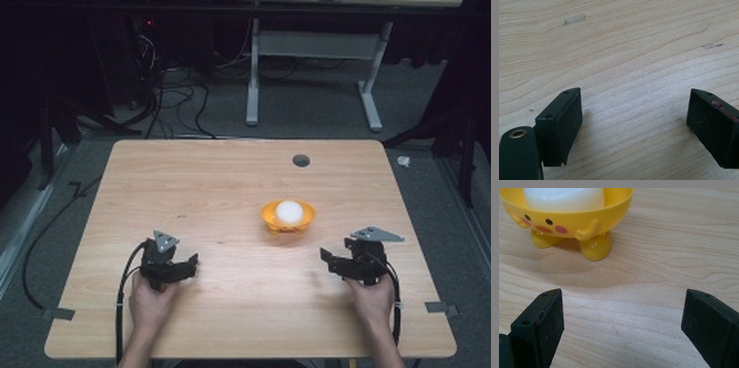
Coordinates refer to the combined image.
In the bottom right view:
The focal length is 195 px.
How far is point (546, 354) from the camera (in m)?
0.077
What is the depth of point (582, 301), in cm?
16.3
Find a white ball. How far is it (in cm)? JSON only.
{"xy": [563, 197], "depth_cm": 14.3}
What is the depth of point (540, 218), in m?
0.148
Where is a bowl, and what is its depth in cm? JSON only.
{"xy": [567, 218], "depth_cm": 14.1}
